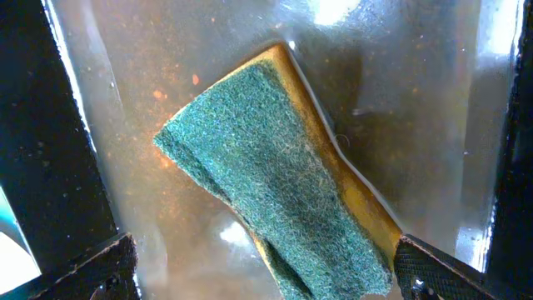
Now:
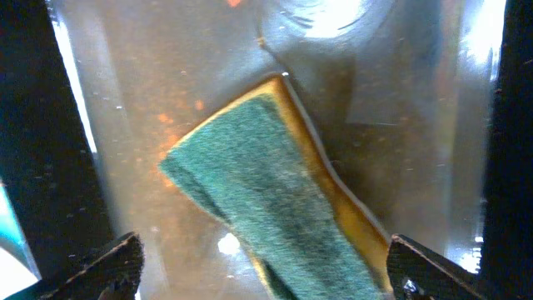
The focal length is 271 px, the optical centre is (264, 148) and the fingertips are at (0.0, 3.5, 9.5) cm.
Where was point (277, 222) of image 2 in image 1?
[278, 198]
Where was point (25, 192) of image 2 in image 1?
[17, 171]
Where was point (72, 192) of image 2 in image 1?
[68, 171]
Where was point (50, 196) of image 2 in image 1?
[44, 174]
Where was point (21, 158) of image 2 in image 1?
[11, 135]
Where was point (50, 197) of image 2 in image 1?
[44, 176]
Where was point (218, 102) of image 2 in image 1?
[215, 76]
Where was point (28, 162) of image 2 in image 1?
[20, 140]
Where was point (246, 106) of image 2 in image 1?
[245, 73]
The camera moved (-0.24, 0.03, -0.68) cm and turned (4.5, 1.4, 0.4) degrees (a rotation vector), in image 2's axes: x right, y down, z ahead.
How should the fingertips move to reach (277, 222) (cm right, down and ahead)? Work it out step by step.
In image 1: (278, 198)
Lens distortion: small
With the camera's turn undone = (278, 198) rotated by (-4.5, -1.4, -0.4) degrees = (272, 220)
Parallax in x = 272 - 277 = -5 px, too small to triangulate
Depth by eye: about 11.3 cm
Right of the camera = (x - centre x) * depth / focal length = (277 - 264) * 11.3 / 271 = 0.5 cm
Down from the camera = (y - centre y) * depth / focal length = (222 - 148) * 11.3 / 271 = 3.1 cm
Offset = (right, down, depth) - fingertips = (0.5, 3.1, 11.3) - (0.0, 3.5, 9.5) = (0.5, -0.4, 1.8) cm
If I closed now, would that point be between the fingertips? no
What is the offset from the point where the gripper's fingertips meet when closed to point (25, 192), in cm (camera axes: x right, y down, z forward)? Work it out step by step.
In image 1: (17, 171)
Lens distortion: small
With the camera's turn undone = (17, 171) rotated by (-4.5, -1.4, -0.4) degrees = (2, 195)
Parallax in x = 2 - 25 = -23 px
Pixels from centre = 2 - 264 = -262 px
Depth = (focal length * move right - pixels from centre * move ahead) / parallax = (271 * (-0.24) - (-262) * (-0.68)) / (-23) = (-65.04 - 178.16) / (-23) = -243.2 / (-23) = 10.6 cm
Right of the camera: about -9.5 cm
Down from the camera: about 1.7 cm
Offset = (right, down, depth) - fingertips = (-9.5, 1.7, 10.6) - (0.0, 3.5, 9.5) = (-9.5, -1.8, 1.1) cm
If I closed now, would that point be between the fingertips? no
